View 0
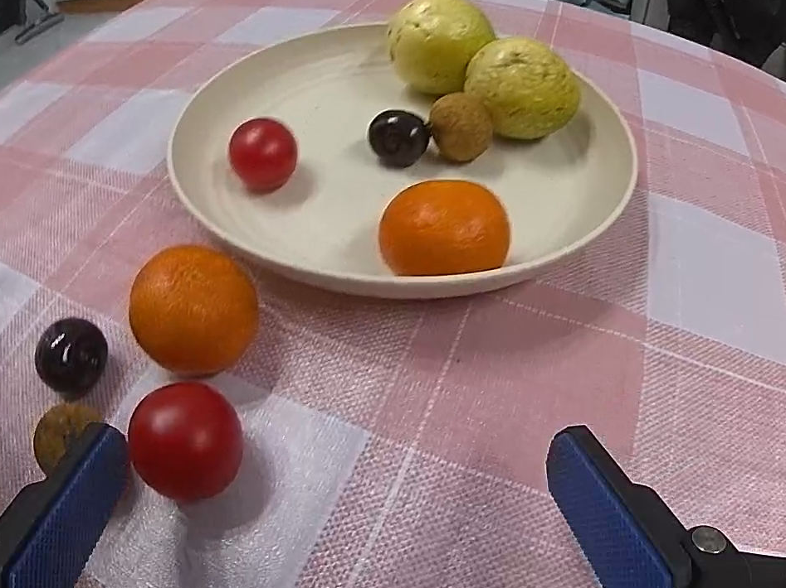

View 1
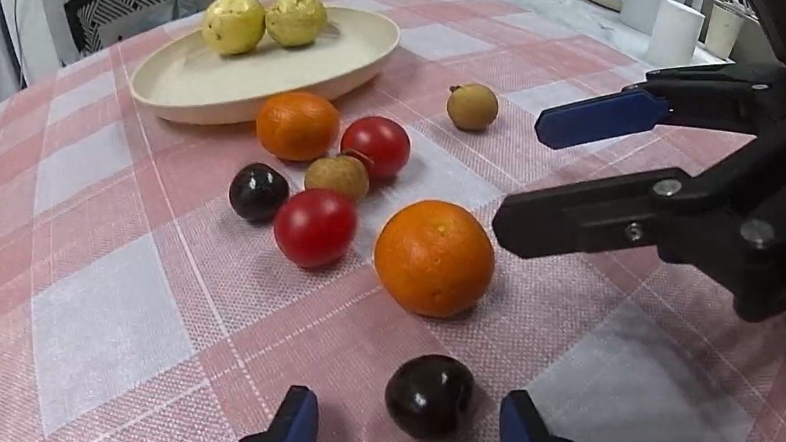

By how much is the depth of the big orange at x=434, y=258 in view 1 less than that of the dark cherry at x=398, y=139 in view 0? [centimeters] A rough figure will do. 7cm.
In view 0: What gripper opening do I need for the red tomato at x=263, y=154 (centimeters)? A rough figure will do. 3cm.
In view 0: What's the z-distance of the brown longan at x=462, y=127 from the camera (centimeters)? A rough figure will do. 19cm.
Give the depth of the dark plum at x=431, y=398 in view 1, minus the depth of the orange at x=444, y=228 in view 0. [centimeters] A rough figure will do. -3cm.
